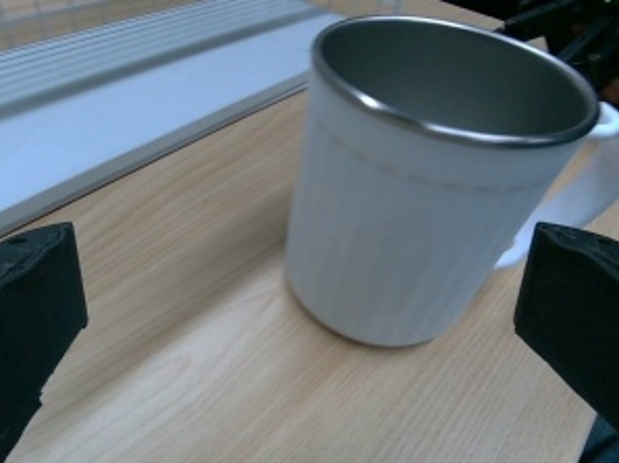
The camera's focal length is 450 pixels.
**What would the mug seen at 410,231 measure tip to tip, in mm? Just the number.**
124

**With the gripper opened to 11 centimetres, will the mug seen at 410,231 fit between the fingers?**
yep

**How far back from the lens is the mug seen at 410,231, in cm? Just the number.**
14.0

